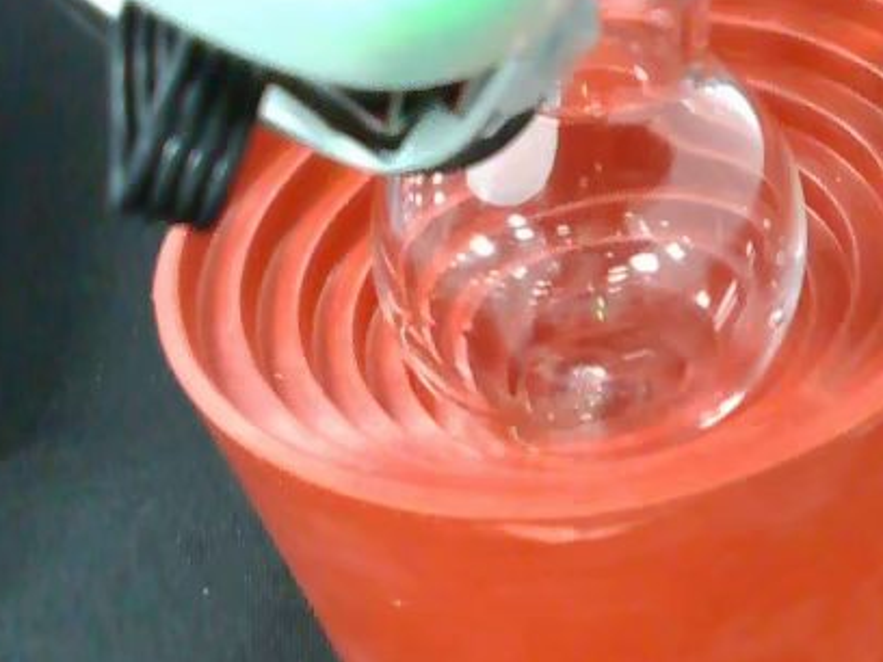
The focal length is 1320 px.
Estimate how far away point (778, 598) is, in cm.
13.0
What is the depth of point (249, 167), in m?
0.16
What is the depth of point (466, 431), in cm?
14.8
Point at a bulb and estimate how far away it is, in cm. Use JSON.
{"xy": [589, 288], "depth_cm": 14.2}
